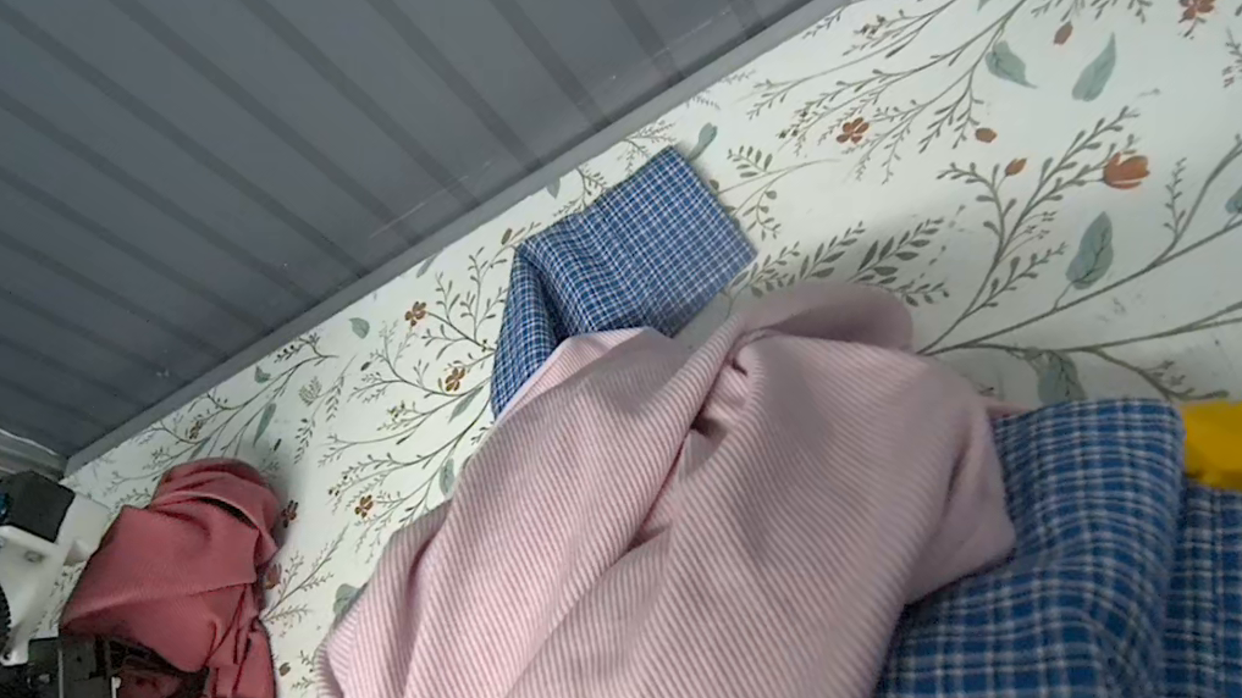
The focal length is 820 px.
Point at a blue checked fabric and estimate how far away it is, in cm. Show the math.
Pixel: (633, 264)
Edge pixels: (494, 356), (721, 207)
Apparent size = sqrt((721 - 494)^2 + (356 - 207)^2) = 272 px
Real size: about 13.8 cm
Depth = focal length * real size / apparent size = 820 * 13.8 / 272 = 41.6 cm
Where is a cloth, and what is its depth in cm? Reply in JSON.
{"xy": [600, 670], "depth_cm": 17.6}
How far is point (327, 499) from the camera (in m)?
0.517
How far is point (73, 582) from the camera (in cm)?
49.3
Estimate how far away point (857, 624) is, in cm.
15.3
